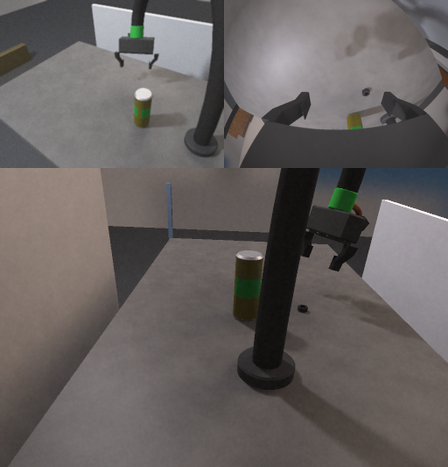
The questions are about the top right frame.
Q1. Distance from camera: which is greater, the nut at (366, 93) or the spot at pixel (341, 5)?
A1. the nut at (366, 93)

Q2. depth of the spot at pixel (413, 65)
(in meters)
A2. 0.174 meters

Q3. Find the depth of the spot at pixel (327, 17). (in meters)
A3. 0.115 meters

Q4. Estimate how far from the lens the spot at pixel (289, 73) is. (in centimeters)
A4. 18.1 centimeters

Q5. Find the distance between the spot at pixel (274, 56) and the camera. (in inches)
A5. 5.9 inches

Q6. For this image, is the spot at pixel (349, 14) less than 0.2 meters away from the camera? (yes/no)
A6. yes

